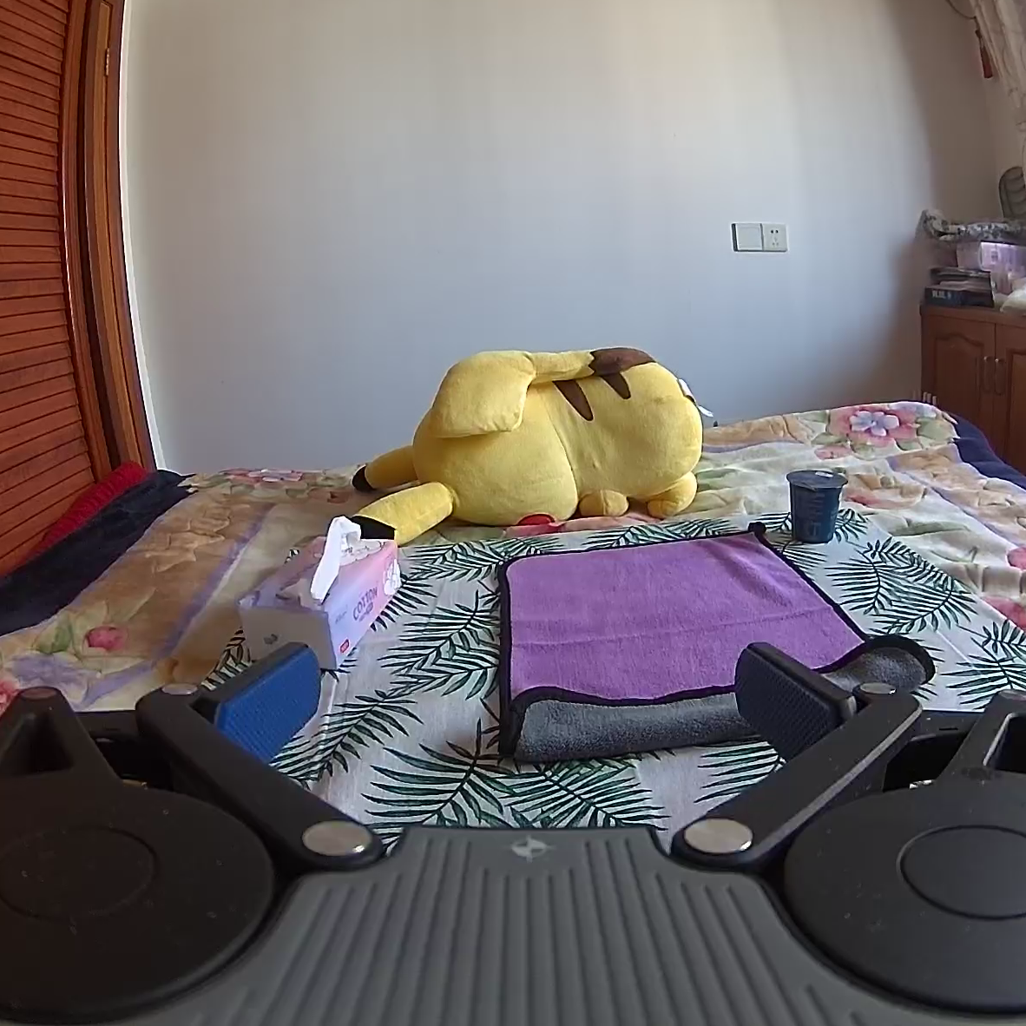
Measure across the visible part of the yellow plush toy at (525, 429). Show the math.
Actual size ~ 21.3 cm
Edges: (517, 351), (534, 515)
Apparent size = sqrt((534 - 517)**2 + (515 - 351)**2) = 165 px
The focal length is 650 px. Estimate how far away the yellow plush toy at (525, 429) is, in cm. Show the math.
Distance from the camera = focal length * actual size / apparent size = 650 * 21.3 / 165 = 83.9 cm
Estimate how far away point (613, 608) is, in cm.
54.7
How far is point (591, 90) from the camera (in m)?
1.55
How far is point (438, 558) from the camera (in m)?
0.69
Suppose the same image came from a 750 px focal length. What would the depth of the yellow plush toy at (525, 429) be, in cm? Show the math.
Distance from the camera = focal length * actual size / apparent size = 750 * 21.3 / 165 = 96.8 cm
